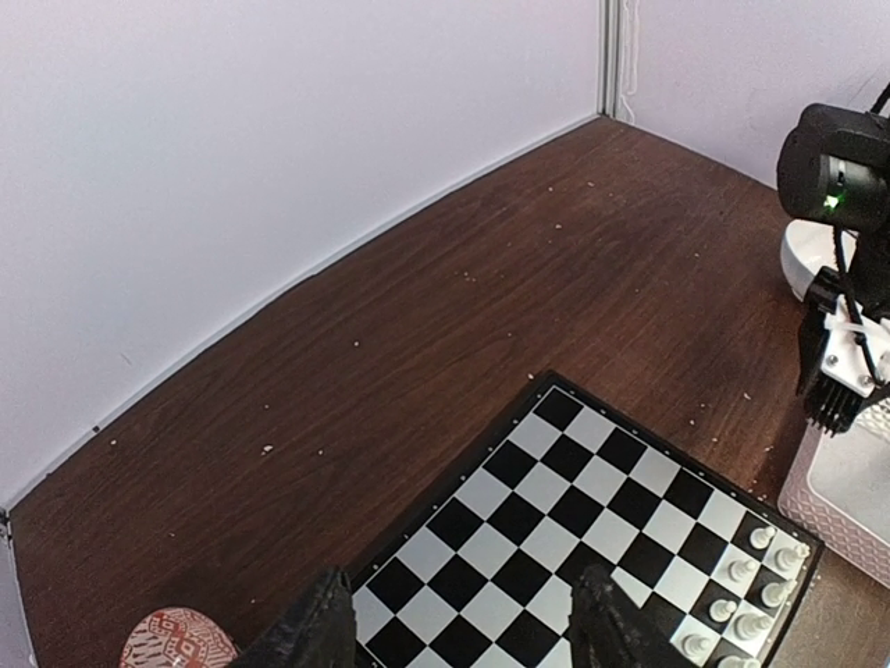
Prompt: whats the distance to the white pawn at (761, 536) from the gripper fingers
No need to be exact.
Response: 12 inches

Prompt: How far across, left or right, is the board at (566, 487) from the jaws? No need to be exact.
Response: 3 inches right

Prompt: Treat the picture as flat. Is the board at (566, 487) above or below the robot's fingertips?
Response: above

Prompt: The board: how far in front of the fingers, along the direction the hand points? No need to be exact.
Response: 8 inches

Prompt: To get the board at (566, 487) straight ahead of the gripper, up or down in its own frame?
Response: down

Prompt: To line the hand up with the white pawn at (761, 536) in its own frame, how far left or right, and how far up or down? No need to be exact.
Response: 9 inches right, then 6 inches down

